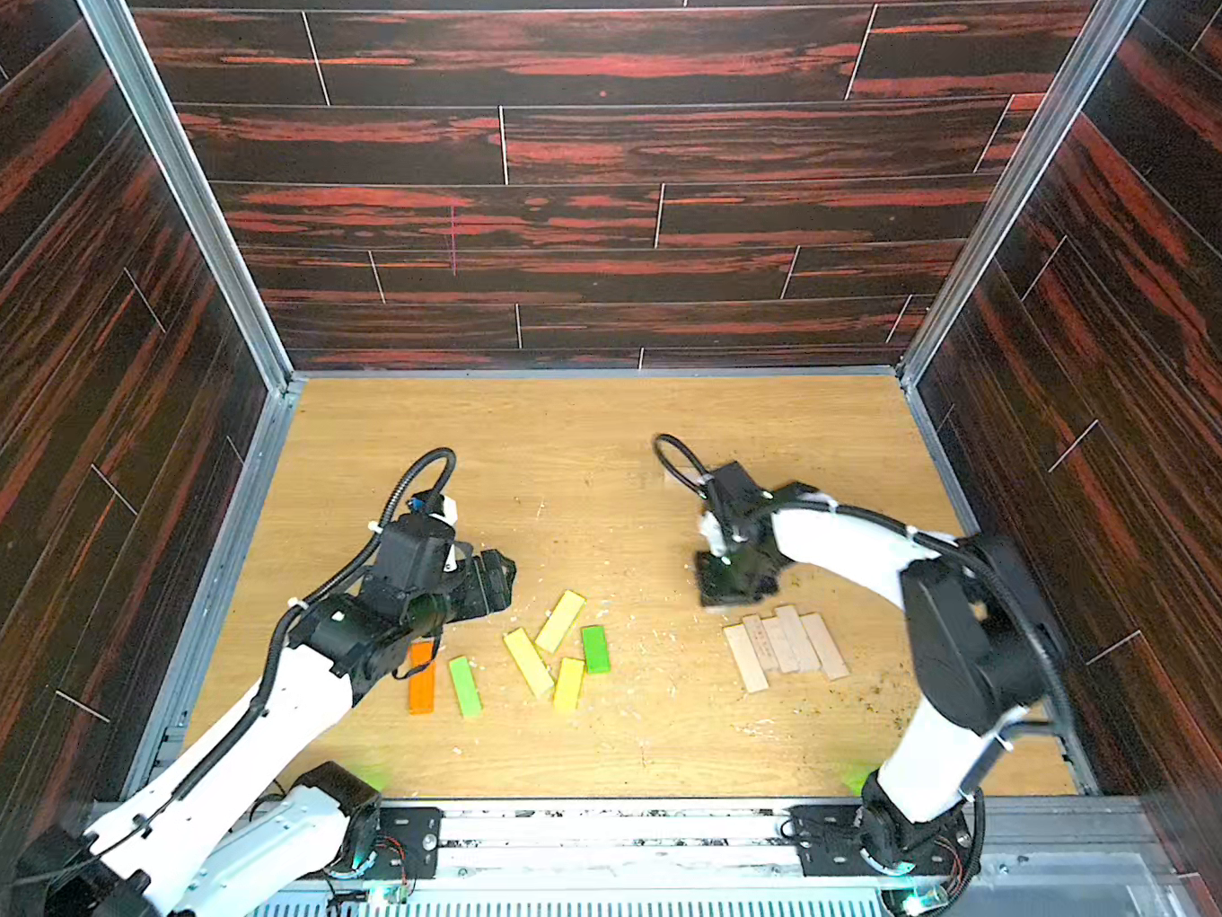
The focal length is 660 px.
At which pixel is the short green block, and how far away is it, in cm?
(597, 657), 88.4 cm
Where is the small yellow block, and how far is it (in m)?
(571, 669), 0.865 m
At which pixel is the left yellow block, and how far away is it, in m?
(541, 683), 0.859 m
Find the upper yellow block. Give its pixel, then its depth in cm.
(556, 627), 90.8 cm
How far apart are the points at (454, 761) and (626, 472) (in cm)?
49.4
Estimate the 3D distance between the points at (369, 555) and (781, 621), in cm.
58.0
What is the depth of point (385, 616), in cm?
60.0
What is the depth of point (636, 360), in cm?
122.8
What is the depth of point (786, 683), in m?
0.864
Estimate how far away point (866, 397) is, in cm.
119.2
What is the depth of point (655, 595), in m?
0.942
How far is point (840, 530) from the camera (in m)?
0.608
